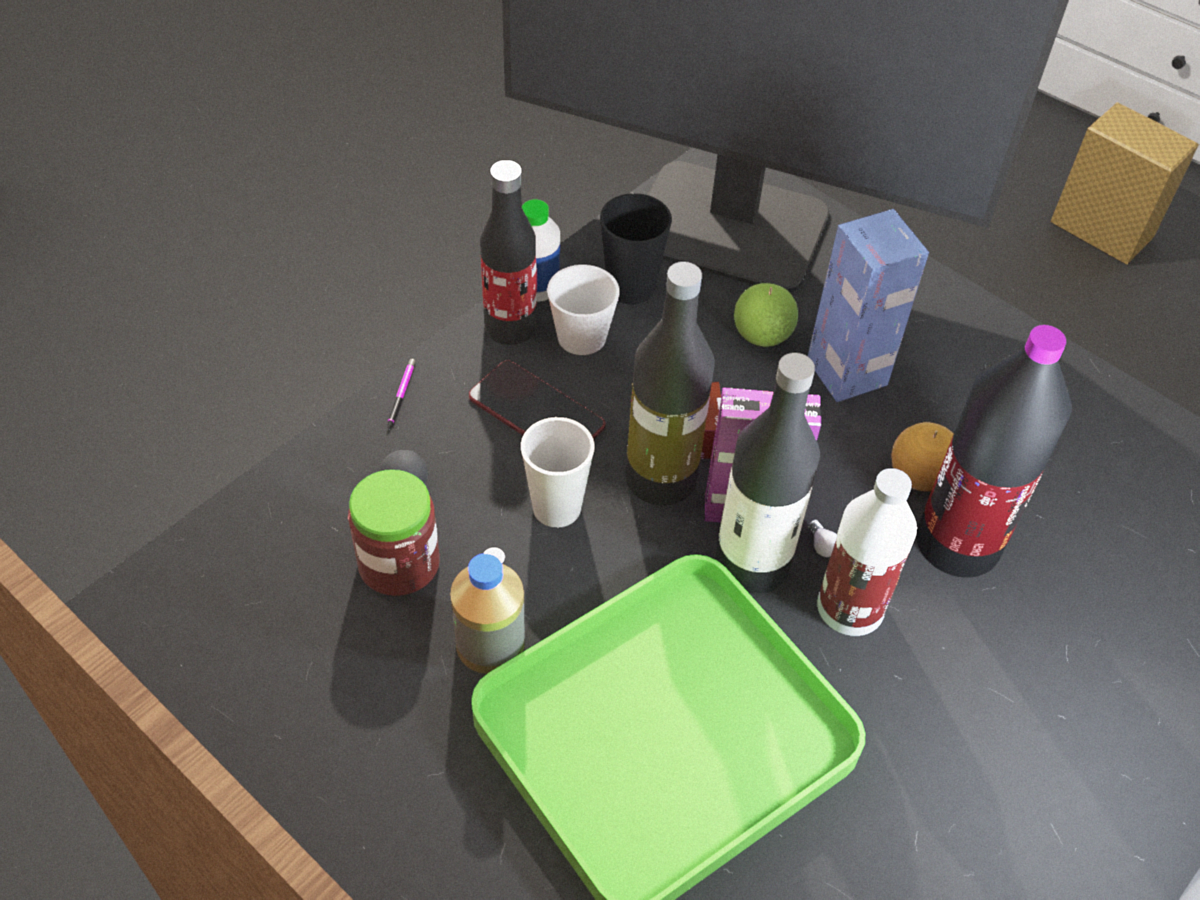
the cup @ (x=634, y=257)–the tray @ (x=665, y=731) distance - 0.54 m
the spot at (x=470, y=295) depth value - 2.60 m
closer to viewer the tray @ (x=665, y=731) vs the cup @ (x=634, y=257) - The tray
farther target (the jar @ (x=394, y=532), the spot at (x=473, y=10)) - The spot at (x=473, y=10)
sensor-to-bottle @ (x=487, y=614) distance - 1.21 m
